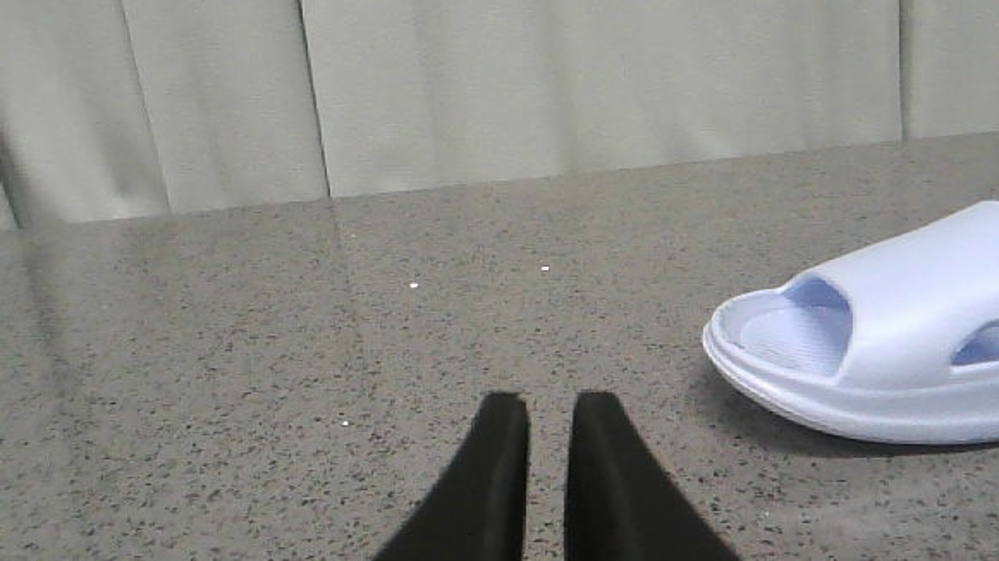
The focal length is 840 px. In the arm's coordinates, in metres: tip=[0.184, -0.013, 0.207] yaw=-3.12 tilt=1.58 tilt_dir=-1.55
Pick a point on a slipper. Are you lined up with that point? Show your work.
Slipper: at (949, 332)
Where the gripper would land, going straight down: below the picture
Offset right in the picture: about 0.124 m
Offset up in the picture: about 0.148 m
Picture right, in the arm's axes = (cos(yaw), sin(yaw)) = (cos(-3.12), sin(-3.12)) = (-1.000, -0.022)
Picture up, in the arm's axes = (-sin(yaw), cos(yaw)) = (0.022, -1.000)
Move = offset right * picture right + offset up * picture up = 0.124 * (-1.000, -0.022) + 0.148 * (0.022, -1.000) = (-0.121, -0.151) m
Goal = tip + move = (0.184, -0.013) + (-0.121, -0.151) = (0.063, -0.164) m
Length of the move = sqrt((-0.121)^2 + (-0.151)^2) = 0.193 m
Lined up (within 0.02 m)? 0.193 >= 0.02, so no
